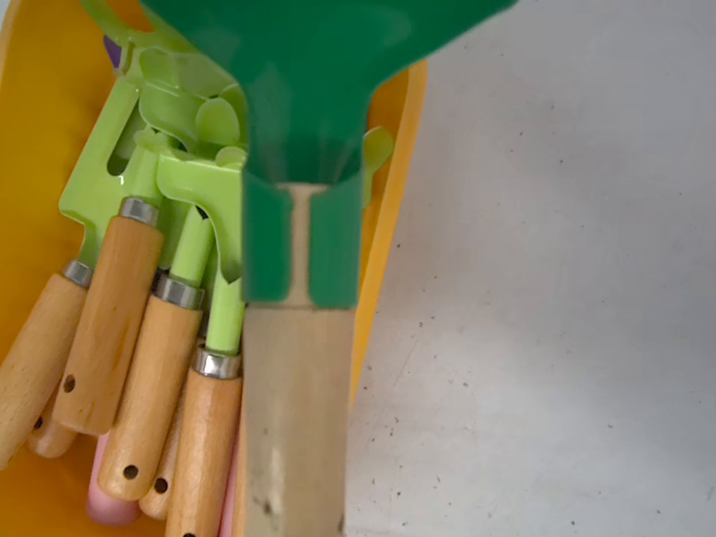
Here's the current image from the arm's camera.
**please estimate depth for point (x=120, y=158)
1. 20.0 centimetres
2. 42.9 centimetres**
1

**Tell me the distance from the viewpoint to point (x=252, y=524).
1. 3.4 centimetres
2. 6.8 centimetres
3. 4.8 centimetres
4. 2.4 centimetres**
2

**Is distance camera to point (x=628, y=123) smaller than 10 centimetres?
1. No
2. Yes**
1

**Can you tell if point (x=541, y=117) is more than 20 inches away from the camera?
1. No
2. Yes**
1

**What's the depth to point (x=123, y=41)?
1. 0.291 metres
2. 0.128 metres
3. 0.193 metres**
3

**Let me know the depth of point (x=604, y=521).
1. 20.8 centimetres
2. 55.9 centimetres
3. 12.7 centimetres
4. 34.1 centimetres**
1

